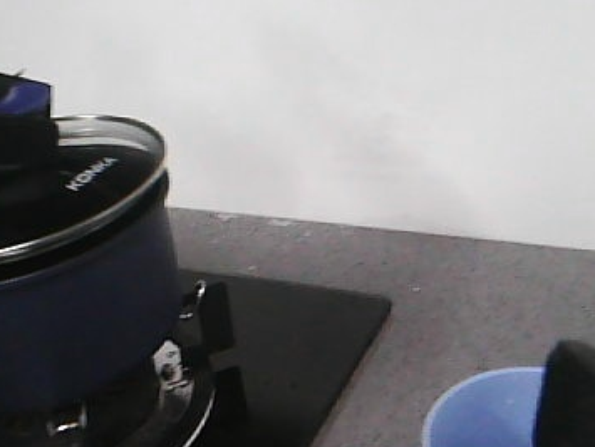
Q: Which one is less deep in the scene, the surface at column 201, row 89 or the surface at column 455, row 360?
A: surface at column 455, row 360
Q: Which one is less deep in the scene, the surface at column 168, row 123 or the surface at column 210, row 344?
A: surface at column 210, row 344
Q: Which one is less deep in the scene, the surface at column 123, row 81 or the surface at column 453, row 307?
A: surface at column 453, row 307
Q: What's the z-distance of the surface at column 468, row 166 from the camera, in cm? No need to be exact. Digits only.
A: 61
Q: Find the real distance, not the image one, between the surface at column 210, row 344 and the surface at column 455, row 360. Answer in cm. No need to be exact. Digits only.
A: 15
